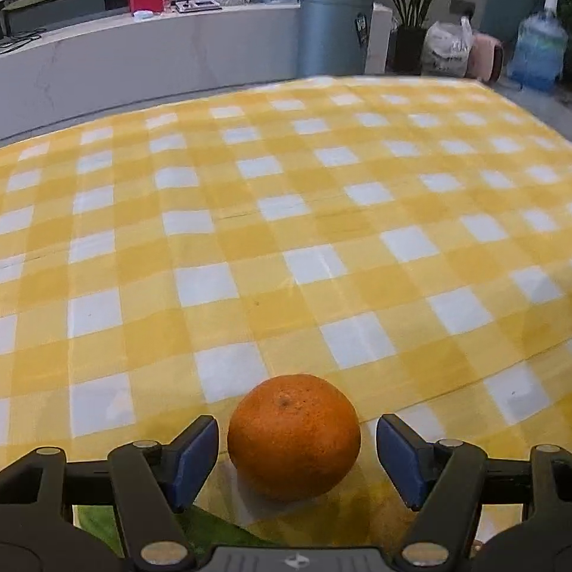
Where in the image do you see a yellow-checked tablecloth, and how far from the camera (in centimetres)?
(235, 255), 24.2 centimetres
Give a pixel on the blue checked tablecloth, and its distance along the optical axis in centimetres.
The camera can't see the blue checked tablecloth from here.
